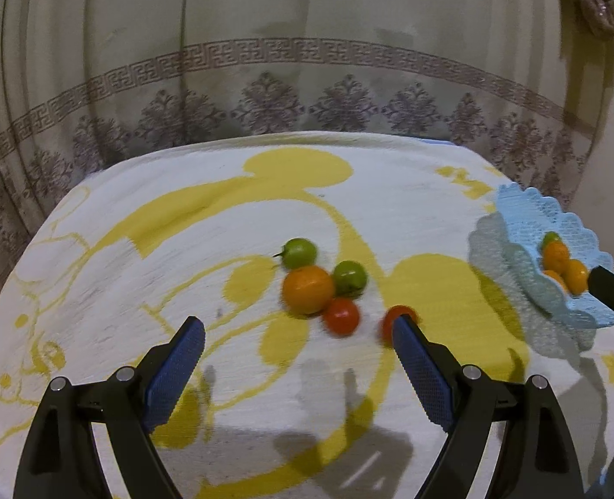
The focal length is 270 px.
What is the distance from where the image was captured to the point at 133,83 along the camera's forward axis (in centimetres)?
34.0

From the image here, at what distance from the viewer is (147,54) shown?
0.312 meters

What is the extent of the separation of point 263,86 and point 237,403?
19.01 inches

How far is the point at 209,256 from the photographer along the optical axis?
23.7 cm

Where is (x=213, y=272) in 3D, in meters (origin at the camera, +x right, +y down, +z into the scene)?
(-0.082, 0.020, 0.225)

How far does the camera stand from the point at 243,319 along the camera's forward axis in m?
0.195

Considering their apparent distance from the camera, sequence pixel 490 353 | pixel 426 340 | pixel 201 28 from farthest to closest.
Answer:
1. pixel 201 28
2. pixel 490 353
3. pixel 426 340

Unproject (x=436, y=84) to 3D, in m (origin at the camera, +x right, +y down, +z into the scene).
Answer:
(0.277, -0.348, 0.439)

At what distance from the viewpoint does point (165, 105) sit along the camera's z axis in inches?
15.53

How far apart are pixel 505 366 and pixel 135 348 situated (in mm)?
292

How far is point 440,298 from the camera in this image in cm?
21.0

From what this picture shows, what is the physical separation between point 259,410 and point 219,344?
5.7 centimetres

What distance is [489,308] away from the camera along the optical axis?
197 millimetres

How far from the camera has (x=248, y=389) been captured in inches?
6.12

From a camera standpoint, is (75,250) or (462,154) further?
(462,154)

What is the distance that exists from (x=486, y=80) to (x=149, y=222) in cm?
72.1

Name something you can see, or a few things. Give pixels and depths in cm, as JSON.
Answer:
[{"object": "basket", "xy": [518, 220], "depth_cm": 26.0}, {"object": "patterned curtain", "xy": [301, 102], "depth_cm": 45.3}]

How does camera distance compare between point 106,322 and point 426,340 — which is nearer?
point 426,340
